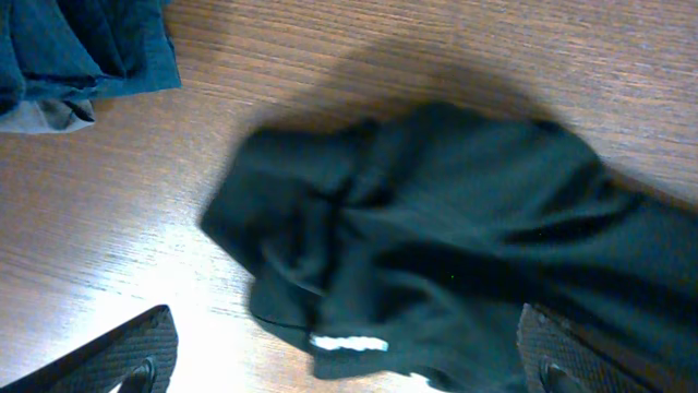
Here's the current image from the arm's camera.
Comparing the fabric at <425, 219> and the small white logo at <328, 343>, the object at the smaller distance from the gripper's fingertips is the fabric.
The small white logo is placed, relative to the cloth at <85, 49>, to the right in this shot.
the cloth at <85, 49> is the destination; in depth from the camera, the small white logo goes closer
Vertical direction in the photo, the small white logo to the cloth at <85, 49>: up.
